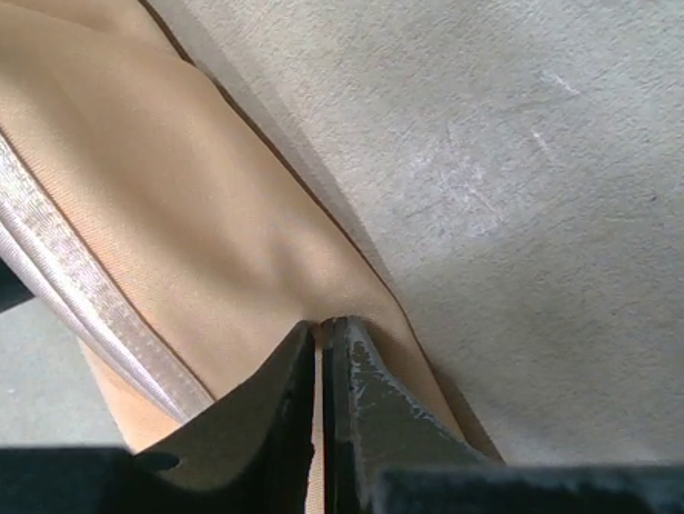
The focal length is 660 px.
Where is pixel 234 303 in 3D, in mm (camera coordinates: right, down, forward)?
(-23, 10, 143)

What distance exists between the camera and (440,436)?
8.7 cm

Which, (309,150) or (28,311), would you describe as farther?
(28,311)

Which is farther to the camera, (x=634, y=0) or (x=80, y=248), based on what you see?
(x=80, y=248)

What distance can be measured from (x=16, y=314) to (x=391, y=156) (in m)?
0.170

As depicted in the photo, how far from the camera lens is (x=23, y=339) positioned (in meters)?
0.244

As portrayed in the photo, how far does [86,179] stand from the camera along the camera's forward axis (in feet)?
0.424

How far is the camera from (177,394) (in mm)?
148

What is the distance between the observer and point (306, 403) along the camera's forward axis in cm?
11.2

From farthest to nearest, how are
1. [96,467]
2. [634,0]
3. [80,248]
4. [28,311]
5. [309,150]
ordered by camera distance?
1. [28,311]
2. [309,150]
3. [80,248]
4. [634,0]
5. [96,467]

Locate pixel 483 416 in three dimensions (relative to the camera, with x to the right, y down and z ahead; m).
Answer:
(0.031, 0.034, 0.144)

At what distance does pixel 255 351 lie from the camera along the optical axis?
0.147 m

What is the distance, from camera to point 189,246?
13.9cm

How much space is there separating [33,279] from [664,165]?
0.122 m

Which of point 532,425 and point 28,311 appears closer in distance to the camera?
point 532,425

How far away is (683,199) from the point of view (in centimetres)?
11.1

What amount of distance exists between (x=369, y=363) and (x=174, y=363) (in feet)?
0.158

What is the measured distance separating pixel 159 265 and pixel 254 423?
55 millimetres

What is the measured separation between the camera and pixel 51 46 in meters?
0.135

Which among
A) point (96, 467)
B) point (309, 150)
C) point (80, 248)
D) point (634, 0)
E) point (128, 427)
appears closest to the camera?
point (96, 467)

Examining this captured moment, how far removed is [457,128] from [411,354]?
0.050 m

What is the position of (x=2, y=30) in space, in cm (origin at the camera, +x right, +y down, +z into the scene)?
(-6.7, -4.5, 12.9)

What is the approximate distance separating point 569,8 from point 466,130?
0.096ft
